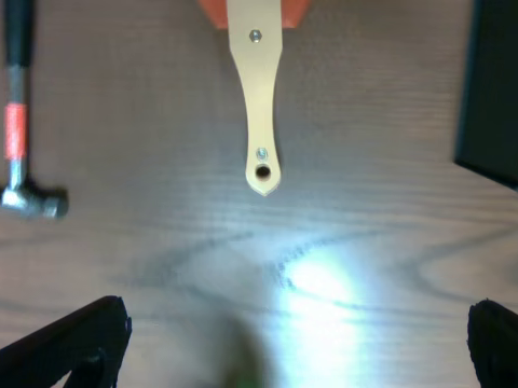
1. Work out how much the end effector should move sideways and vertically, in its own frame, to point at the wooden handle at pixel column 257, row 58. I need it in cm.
Go 2.7cm to the left and 5.2cm up.
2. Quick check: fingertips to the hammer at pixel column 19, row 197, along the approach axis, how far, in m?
About 0.143m.
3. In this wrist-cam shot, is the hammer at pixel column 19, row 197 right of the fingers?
No
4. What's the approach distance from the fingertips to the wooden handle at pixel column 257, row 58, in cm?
Roughly 17.0cm.
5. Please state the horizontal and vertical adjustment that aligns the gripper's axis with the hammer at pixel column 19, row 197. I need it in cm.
Shift 19.3cm to the left and 3.5cm down.
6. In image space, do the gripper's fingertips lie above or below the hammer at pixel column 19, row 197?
In the picture, the gripper's fingertips are below the hammer at pixel column 19, row 197.
